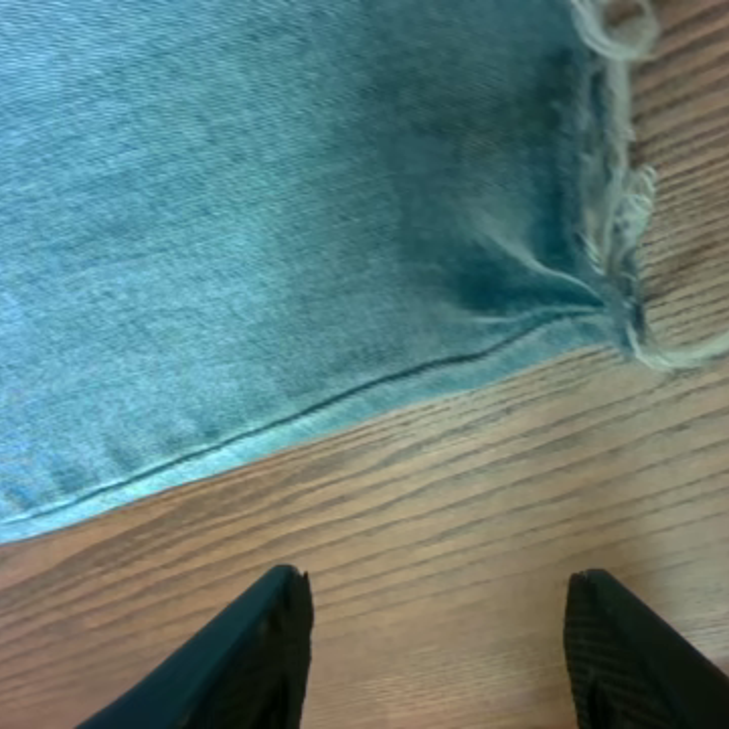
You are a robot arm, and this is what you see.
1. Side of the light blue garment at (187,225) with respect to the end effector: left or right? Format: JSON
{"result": "left"}
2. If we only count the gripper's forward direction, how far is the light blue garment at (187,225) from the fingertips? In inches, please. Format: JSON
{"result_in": 2.7}
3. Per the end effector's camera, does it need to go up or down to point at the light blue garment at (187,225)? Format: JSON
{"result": "up"}
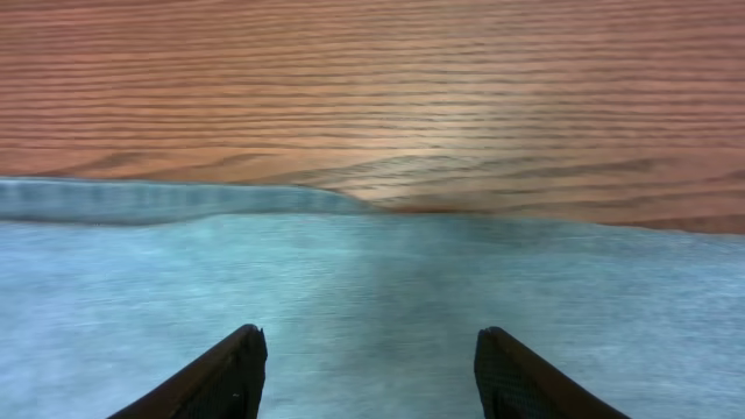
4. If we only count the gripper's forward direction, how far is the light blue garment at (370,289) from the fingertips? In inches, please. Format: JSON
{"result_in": 3.3}
